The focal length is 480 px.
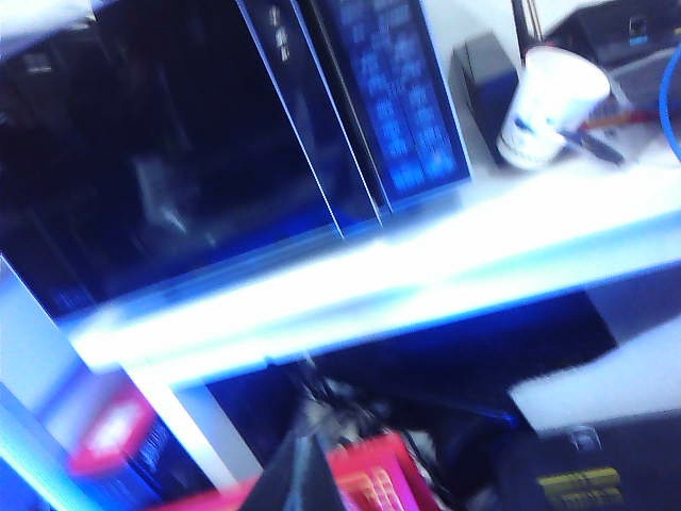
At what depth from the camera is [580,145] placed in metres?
0.421

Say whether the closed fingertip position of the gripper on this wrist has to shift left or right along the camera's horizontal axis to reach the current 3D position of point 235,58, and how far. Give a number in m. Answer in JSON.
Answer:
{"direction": "left", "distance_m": 0.082}

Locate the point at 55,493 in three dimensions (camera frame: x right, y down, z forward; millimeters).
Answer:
(-390, 322, 649)

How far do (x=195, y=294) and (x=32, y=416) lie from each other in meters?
0.333

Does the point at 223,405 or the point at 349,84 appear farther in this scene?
the point at 223,405

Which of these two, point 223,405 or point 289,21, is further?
point 223,405

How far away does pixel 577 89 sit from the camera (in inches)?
16.22

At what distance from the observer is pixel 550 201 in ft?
1.327

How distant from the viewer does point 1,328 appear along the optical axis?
0.634 meters

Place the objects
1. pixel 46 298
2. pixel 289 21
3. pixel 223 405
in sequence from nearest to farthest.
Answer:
pixel 289 21 → pixel 46 298 → pixel 223 405

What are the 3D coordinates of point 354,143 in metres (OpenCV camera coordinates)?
(0.007, -0.097, 0.423)

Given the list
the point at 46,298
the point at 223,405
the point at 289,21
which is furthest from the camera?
the point at 223,405

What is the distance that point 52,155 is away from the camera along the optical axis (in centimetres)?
44.0

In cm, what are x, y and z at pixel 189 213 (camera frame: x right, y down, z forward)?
(-15.0, -3.9, 46.6)

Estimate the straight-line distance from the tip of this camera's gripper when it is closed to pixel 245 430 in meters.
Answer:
0.707

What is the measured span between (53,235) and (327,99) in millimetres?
303

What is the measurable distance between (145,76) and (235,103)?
0.248 ft

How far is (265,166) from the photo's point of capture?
0.440 meters

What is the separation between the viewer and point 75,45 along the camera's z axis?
395 mm

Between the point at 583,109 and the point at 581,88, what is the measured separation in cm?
1.7

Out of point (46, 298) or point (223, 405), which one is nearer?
point (46, 298)

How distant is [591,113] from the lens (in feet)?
1.341

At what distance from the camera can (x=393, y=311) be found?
1.561ft

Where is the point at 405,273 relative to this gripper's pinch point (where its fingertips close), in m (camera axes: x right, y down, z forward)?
(0.063, -0.020, 0.347)

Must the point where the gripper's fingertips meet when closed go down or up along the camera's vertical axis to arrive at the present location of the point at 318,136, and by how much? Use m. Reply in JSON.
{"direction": "up", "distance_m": 0.139}

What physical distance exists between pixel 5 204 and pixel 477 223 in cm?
44.2

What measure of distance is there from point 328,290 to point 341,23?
230mm
